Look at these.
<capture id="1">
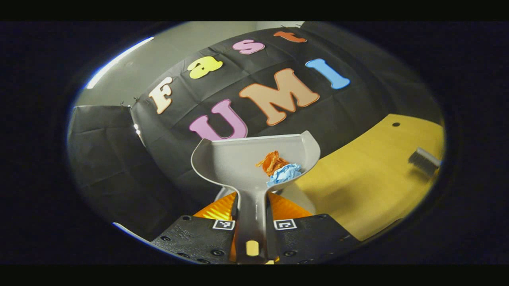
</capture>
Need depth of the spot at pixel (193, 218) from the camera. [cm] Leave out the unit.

6.8

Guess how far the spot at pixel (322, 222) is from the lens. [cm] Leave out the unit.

6.1

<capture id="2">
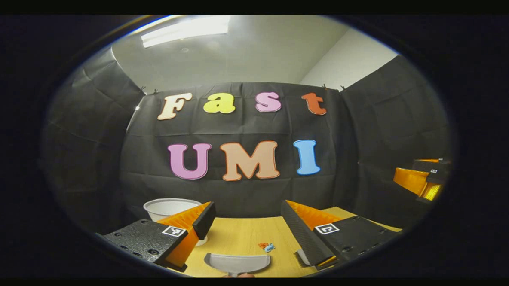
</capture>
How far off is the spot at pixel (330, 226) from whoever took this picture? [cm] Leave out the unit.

6.5

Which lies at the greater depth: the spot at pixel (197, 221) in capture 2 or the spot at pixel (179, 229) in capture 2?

spot at pixel (197, 221) in capture 2

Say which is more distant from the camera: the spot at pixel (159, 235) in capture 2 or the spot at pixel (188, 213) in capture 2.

spot at pixel (188, 213) in capture 2

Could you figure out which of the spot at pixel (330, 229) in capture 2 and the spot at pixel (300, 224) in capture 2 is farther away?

spot at pixel (300, 224) in capture 2

